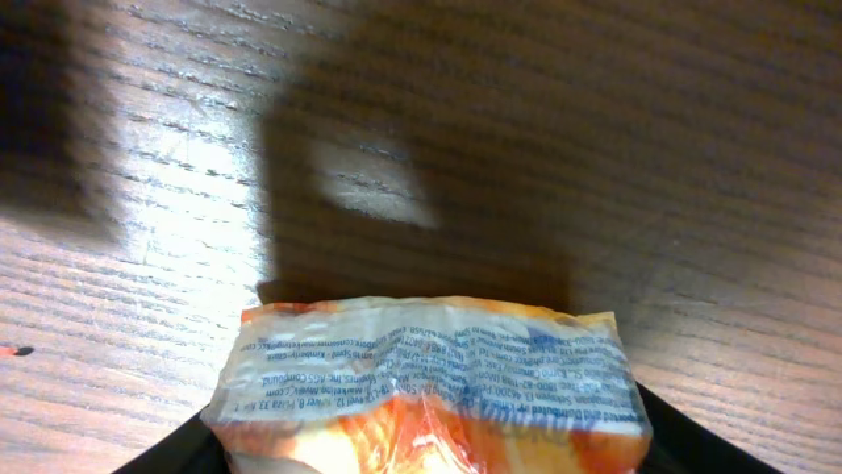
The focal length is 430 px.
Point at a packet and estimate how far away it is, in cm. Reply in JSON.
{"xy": [454, 383], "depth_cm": 6.7}
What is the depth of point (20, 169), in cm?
7.1
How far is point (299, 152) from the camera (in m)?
0.070
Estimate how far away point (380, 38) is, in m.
0.061
